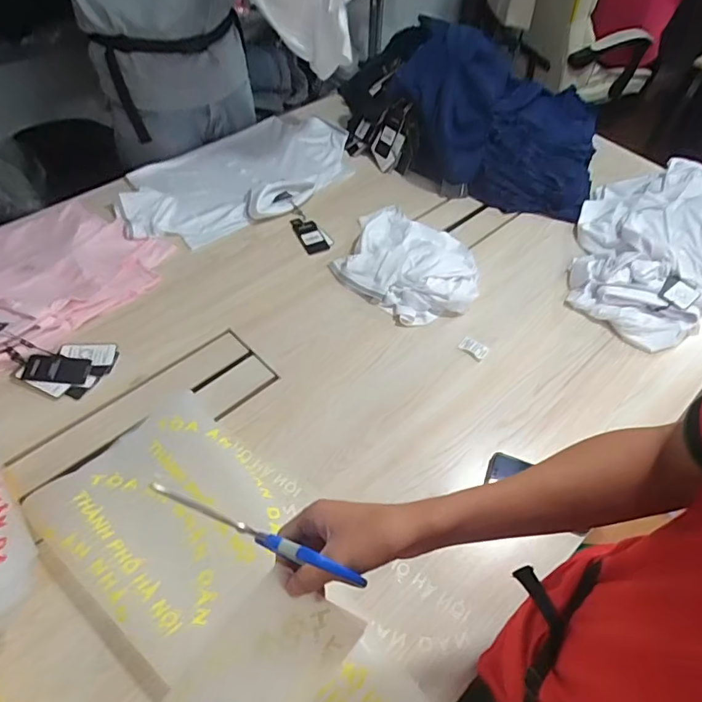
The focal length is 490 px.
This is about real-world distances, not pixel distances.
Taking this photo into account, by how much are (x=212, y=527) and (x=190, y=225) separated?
2.312 ft

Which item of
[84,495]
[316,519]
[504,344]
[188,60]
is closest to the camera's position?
[316,519]

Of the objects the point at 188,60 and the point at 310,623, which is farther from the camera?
the point at 188,60

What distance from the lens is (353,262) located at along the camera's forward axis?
3.312ft

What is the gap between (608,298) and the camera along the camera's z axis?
37.26 inches

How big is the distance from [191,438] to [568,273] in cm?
82.2

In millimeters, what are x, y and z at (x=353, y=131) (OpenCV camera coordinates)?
(10, -567, 1326)

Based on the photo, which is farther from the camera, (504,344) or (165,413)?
(504,344)

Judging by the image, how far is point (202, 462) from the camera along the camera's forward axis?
0.726 m

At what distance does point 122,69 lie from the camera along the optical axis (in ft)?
3.870

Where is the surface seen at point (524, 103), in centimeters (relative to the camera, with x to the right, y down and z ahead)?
(43.0, -60.5, 122.8)

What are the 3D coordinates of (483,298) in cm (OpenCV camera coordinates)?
(26.3, -10.1, 95.4)

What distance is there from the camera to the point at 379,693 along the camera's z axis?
535 mm

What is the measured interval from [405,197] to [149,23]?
0.666 metres

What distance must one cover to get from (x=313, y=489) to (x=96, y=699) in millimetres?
355

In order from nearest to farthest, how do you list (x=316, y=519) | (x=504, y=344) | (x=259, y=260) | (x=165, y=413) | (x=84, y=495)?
(x=316, y=519), (x=84, y=495), (x=165, y=413), (x=504, y=344), (x=259, y=260)

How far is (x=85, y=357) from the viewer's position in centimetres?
87.6

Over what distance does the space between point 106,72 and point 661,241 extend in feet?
4.123

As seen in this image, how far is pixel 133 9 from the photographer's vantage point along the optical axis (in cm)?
113.0

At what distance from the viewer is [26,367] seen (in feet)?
2.781

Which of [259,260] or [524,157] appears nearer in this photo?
[259,260]

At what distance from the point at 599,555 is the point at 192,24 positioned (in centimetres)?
129.1

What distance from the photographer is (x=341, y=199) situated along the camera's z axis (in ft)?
3.815
